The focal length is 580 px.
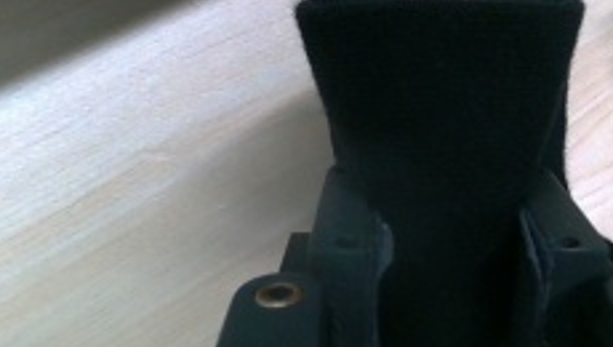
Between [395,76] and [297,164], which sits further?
[297,164]

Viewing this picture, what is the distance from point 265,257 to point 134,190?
4.2cm

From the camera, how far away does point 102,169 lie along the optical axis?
0.546ft

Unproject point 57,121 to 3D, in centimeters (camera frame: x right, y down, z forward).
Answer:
(-6.5, -1.4, 16.3)

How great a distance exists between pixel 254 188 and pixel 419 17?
10.8 cm

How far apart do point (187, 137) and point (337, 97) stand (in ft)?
0.31

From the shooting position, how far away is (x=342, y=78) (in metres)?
0.08

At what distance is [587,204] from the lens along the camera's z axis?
20.5cm

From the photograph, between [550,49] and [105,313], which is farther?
[105,313]

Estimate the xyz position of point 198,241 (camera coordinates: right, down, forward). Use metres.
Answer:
(-0.031, 0.020, 0.174)

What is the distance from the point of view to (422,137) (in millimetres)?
82

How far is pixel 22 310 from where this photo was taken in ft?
0.54

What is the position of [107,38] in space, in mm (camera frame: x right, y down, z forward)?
(-53, -36, 163)

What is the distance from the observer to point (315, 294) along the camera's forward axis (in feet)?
0.24

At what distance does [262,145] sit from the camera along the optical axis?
0.18m

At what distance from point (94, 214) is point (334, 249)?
4.24 inches

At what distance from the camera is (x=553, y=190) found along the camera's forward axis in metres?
0.09

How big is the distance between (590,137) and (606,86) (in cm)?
2.0

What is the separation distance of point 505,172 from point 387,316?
0.03 metres

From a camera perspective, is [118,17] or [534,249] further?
[118,17]

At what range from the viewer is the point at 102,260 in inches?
6.64
